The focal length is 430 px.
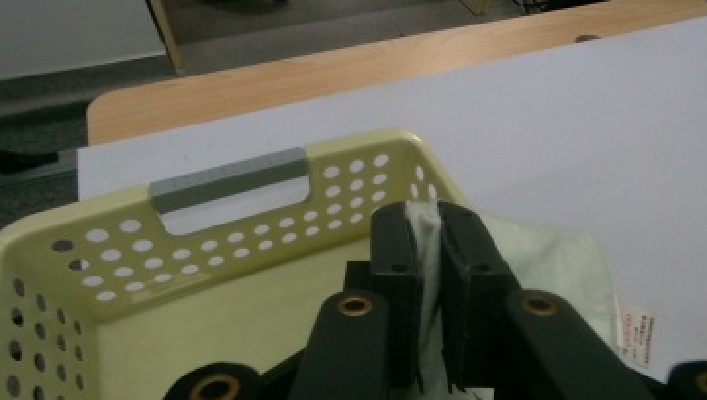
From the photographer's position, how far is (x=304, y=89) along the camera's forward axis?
0.424 metres

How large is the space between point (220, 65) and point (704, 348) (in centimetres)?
140.5

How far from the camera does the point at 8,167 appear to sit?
1.110 meters

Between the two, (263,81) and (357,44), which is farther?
(357,44)

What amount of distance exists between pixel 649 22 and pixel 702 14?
9.0 centimetres

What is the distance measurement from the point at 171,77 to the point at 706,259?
137.5cm

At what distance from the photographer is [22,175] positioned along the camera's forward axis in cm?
112.8

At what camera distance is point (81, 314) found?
0.769 ft

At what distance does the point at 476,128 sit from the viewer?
0.369 metres

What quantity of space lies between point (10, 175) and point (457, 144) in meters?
1.225

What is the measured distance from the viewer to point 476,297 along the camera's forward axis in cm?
7.7

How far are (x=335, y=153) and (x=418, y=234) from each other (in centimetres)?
13.8

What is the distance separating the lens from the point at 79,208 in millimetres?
203

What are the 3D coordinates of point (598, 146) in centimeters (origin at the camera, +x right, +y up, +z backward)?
(21.4, 4.7, -36.0)

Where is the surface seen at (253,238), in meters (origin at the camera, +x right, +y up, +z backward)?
(-0.059, -0.023, -0.254)

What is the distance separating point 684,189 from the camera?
33.2 cm

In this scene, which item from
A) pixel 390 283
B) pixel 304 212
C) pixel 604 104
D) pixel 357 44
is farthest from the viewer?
pixel 357 44

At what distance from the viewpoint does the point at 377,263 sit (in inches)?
3.29

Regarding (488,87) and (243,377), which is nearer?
(243,377)

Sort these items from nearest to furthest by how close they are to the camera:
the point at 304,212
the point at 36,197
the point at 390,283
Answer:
the point at 390,283, the point at 304,212, the point at 36,197

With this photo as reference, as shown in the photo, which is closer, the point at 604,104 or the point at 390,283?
the point at 390,283

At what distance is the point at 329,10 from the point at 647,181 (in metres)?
1.488

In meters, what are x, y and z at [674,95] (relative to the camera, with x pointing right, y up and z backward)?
(0.323, 0.106, -0.410)
